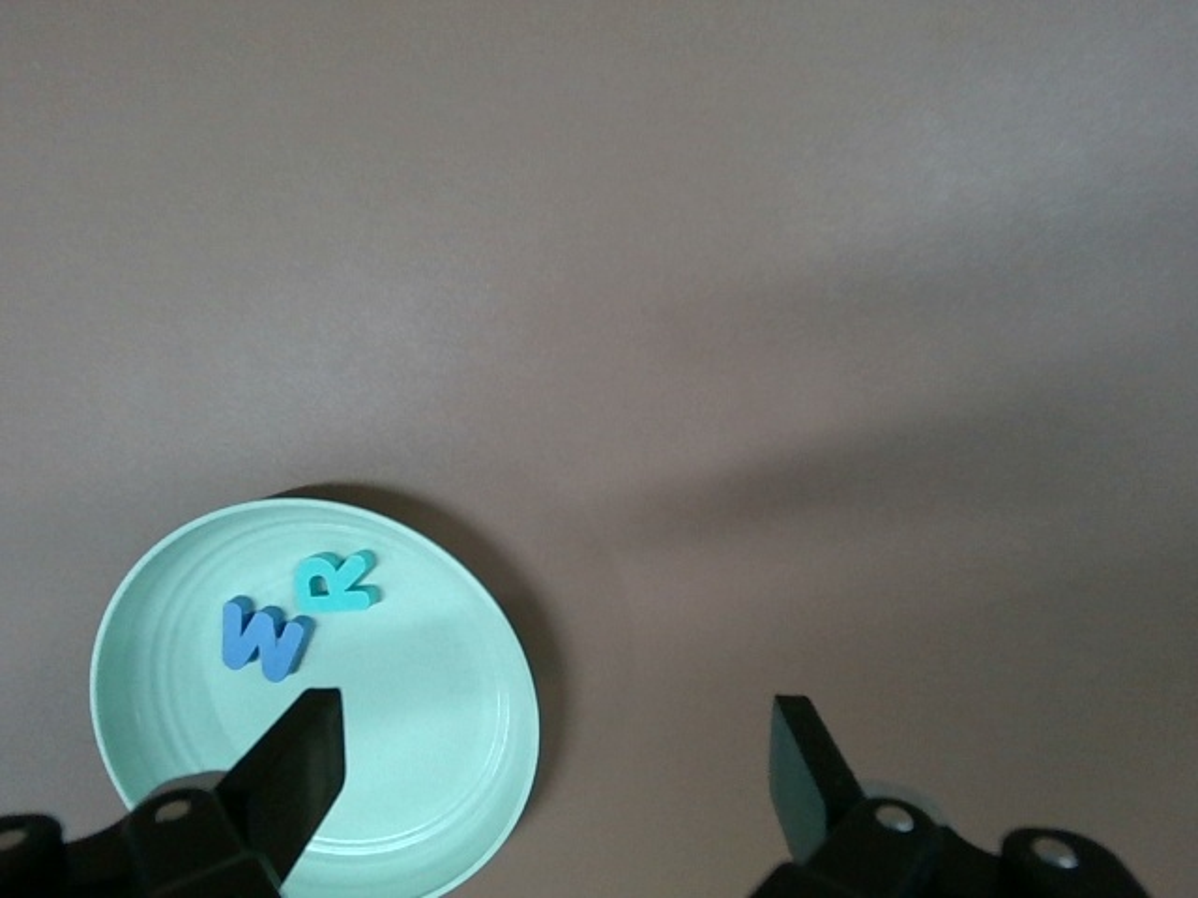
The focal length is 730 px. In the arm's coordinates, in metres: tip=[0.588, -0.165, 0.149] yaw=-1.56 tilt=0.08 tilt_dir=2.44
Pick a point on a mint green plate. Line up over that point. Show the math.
Mint green plate: pixel (425, 665)
Going straight down, the gripper lands at: (599, 545)
Offset right in the image: about -0.082 m
Offset up in the image: about -0.055 m
Image right, in the arm's axes = (cos(yaw), sin(yaw)) = (cos(-1.56), sin(-1.56)) = (0.011, -1.000)
Image up, in the arm's axes = (-sin(yaw), cos(yaw)) = (1.000, 0.011)
Move = offset right * image right + offset up * image up = -0.082 * (0.011, -1.000) + (-0.055) * (1.000, 0.011) = (-0.056, 0.081) m
Goal = tip + move = (0.588, -0.165) + (-0.056, 0.081) = (0.532, -0.084) m
Length of the move = sqrt((-0.056)^2 + 0.081^2) = 0.098 m
Lined up already (within 0.02 m)? 0.098 >= 0.02, so no
